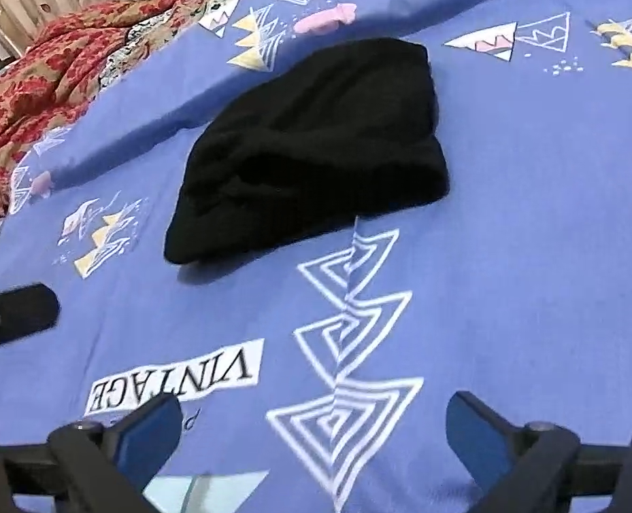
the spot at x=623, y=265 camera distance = 222 mm.
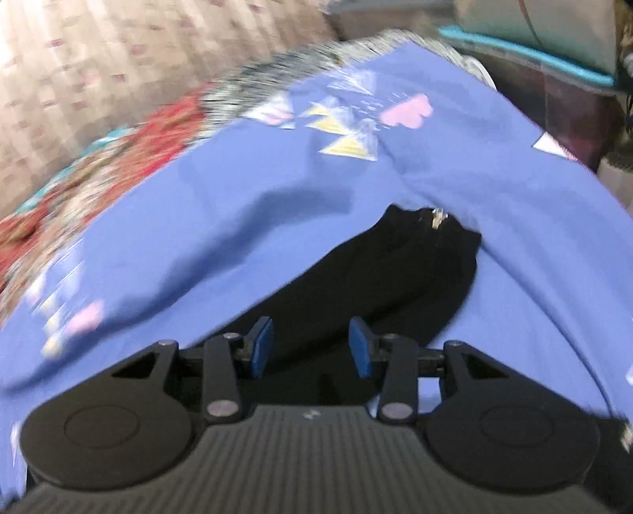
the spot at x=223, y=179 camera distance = 335 mm.
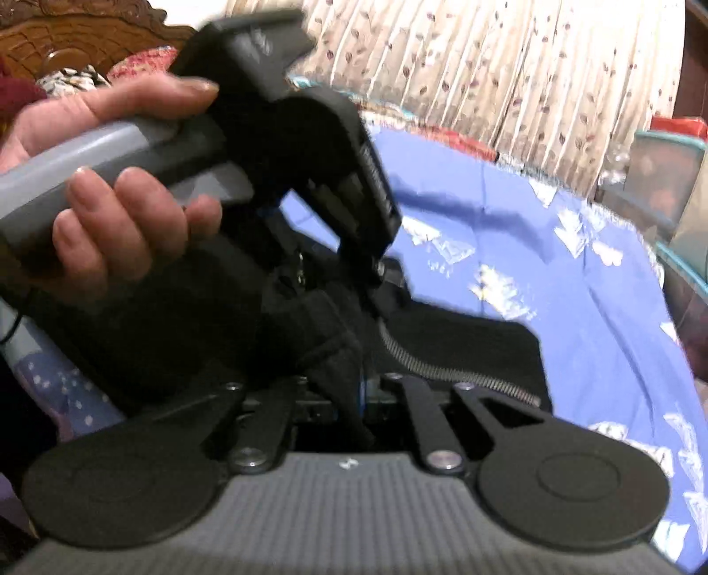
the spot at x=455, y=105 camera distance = 1135 mm.
